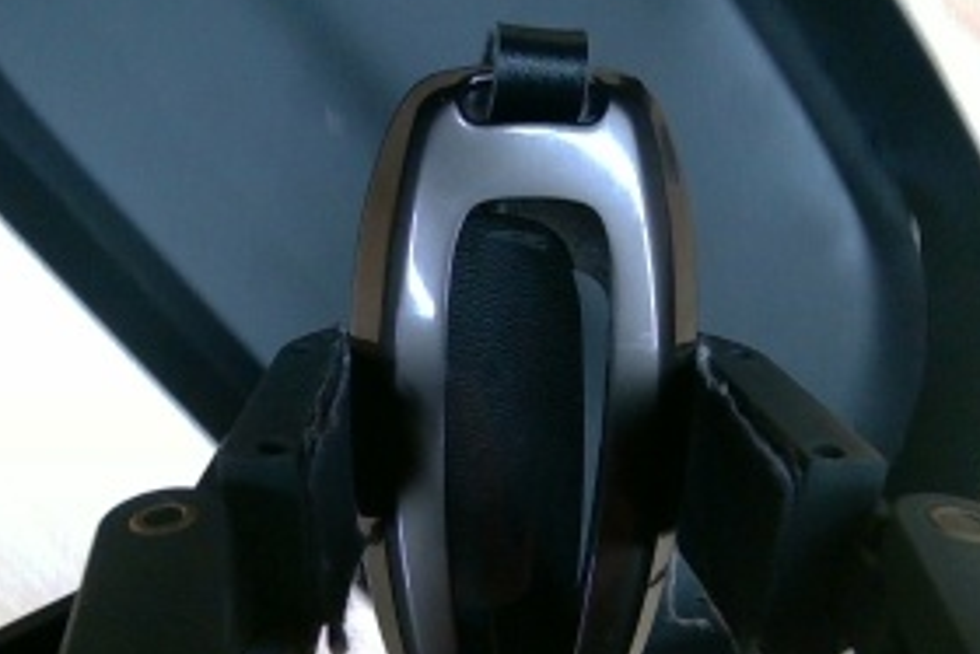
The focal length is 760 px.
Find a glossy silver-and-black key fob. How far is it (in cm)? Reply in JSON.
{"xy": [516, 452], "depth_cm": 8.5}
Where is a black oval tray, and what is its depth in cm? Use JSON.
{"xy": [166, 155], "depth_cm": 16.5}
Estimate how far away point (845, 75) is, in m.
0.172
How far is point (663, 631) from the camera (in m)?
0.200
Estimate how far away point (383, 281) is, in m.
0.083
